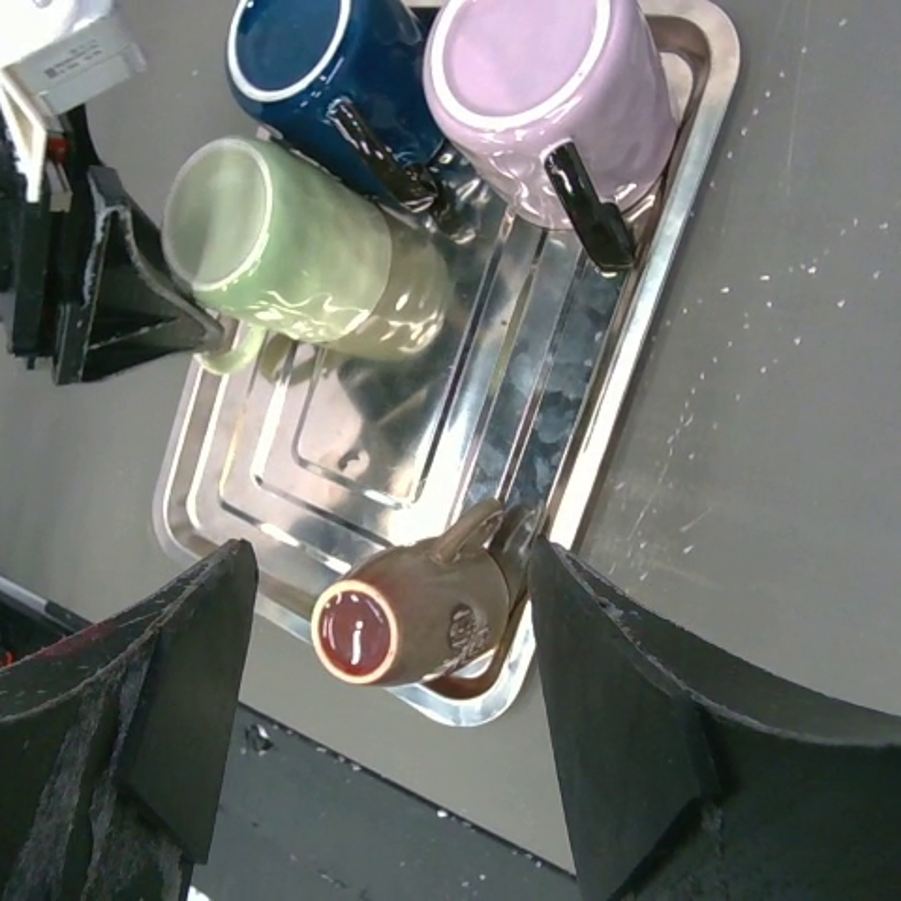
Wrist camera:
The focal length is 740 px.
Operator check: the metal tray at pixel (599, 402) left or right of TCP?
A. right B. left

A

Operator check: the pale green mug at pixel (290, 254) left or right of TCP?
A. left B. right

A

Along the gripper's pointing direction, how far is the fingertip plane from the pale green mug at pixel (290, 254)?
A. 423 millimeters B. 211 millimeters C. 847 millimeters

B

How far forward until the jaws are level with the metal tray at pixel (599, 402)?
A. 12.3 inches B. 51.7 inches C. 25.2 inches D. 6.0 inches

D

